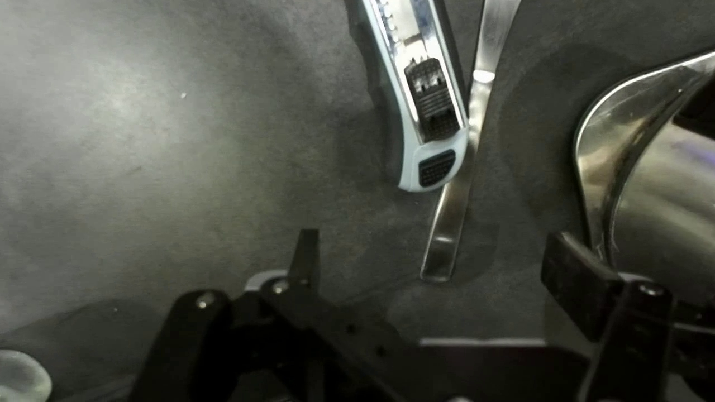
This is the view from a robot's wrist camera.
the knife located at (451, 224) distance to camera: 231 millimeters
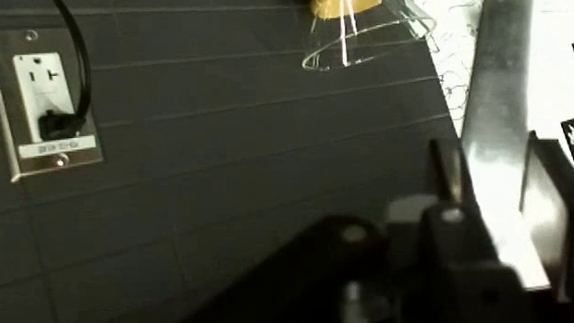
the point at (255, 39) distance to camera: 653 millimeters
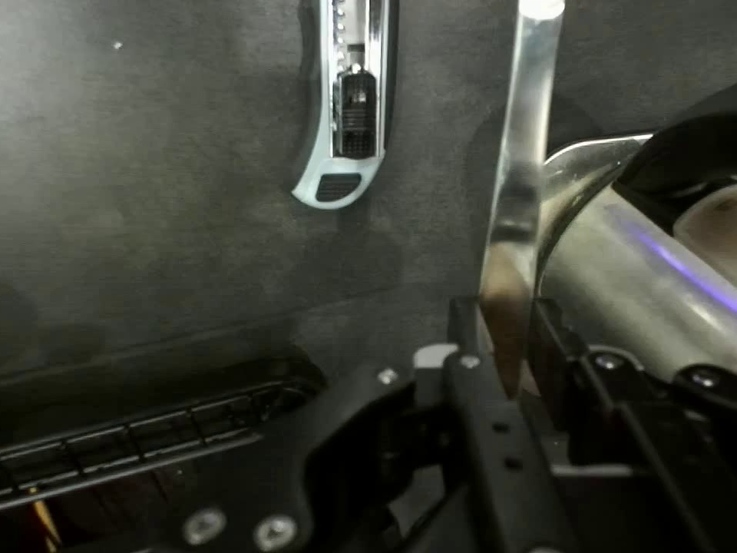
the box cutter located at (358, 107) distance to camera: 237 millimeters
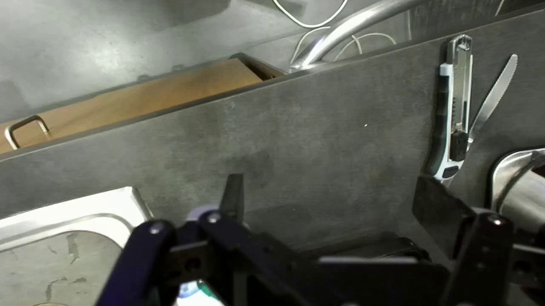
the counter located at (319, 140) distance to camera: 351 millimeters
